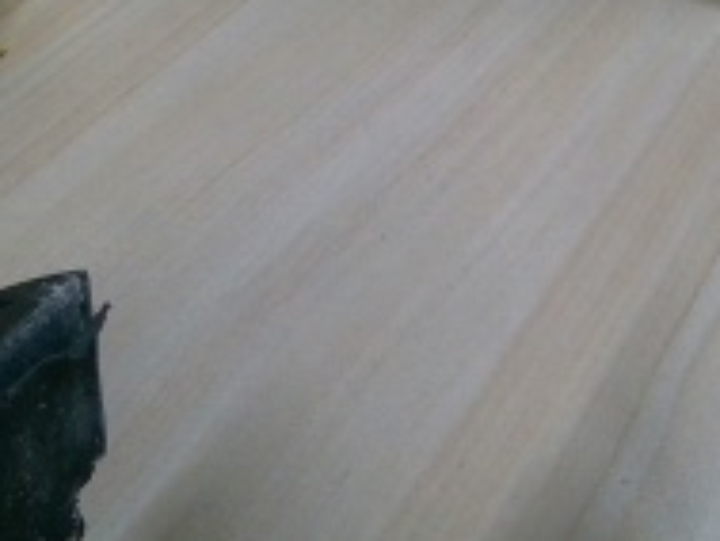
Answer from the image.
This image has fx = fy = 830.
From this vantage point, how far off is the point at column 337, row 443? Give it in inches.

4.9

Depth reading at the point at column 264, row 523? Give it in inches.

4.6

State how much farther from the camera the point at column 676, row 123 is than the point at column 588, row 485. Give it in inches.

1.5

How far into the scene is the point at column 43, row 447, counting from the camera? Give it in inches.

3.1

what depth is the point at column 249, row 5 at
Give it in inches.

6.6

From where this photo was taken, how far away is the point at column 222, row 55? Give it in inches.

6.3

The point at column 249, row 5 to the point at column 676, row 123, how far? Give it in inches.

3.5

Kindly provide the distance between the point at column 337, row 443 and the point at column 588, row 485. Give it in inches.

1.5

